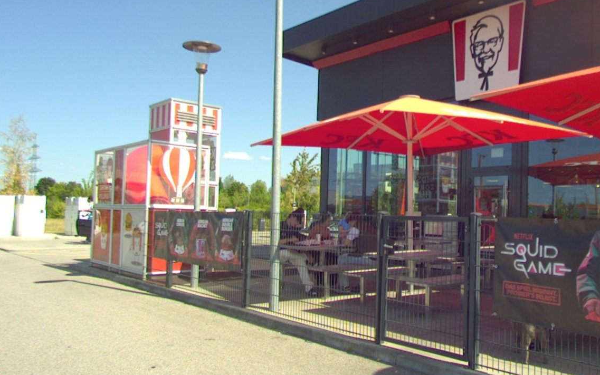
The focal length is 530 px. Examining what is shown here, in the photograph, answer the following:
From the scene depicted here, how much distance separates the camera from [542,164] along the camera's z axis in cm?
1315

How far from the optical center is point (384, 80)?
47.3ft

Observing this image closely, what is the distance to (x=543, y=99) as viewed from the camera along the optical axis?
5.84m

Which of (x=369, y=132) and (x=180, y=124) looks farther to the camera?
(x=180, y=124)

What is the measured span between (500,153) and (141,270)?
8012 millimetres

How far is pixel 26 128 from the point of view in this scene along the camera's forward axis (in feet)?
158

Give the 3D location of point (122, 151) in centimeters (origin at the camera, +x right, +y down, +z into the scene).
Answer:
(-349, -69, 1084)

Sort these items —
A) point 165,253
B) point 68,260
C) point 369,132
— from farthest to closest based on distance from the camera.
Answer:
point 68,260 > point 369,132 > point 165,253

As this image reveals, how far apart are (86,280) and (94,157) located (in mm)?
2904

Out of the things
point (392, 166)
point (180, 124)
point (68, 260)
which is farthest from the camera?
point (392, 166)

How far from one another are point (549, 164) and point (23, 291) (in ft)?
39.1

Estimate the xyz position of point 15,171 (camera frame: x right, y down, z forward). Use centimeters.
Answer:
(-2406, -137, 4754)

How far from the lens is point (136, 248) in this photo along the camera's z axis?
33.4ft

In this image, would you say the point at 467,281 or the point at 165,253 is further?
the point at 467,281

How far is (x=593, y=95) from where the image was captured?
597cm

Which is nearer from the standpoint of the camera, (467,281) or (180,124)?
(467,281)

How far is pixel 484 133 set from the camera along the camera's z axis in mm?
8997

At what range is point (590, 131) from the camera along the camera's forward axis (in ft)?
23.6

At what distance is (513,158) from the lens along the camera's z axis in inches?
444

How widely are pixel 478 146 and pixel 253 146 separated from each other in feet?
13.7

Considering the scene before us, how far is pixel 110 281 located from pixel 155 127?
3908mm

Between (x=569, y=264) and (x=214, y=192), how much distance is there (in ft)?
32.4

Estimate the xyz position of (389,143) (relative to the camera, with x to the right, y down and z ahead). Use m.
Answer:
(1.76, -0.83, 10.18)
